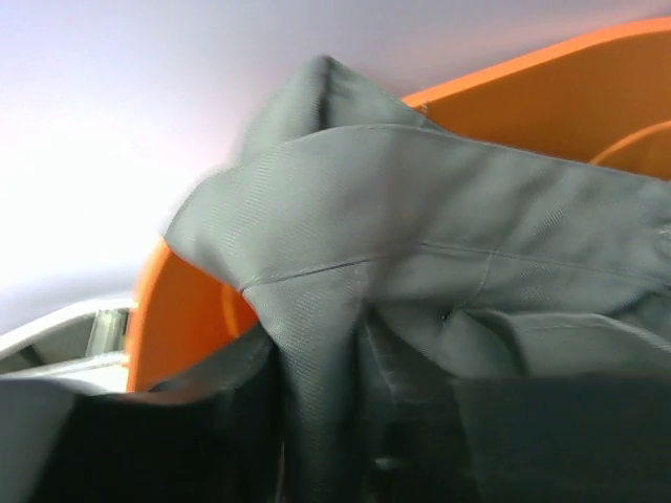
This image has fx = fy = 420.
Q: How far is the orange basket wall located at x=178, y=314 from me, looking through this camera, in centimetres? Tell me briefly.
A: About 17.9 cm.
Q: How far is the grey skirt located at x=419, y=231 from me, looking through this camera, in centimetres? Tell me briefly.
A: About 13.8 cm.
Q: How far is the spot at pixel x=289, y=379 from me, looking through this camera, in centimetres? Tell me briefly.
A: About 10.3 cm.
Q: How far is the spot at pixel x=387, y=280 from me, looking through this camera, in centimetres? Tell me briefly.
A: About 12.9 cm.
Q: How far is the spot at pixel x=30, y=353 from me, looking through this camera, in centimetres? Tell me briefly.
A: About 48.8 cm.
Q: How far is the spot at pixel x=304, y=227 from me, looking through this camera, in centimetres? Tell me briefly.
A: About 11.0 cm.
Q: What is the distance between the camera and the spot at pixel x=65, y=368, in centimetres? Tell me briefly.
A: The camera is 44.3 cm from the spot at pixel x=65, y=368.
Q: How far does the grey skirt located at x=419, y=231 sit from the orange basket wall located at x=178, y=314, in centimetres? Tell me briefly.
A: Just about 11.0 cm.
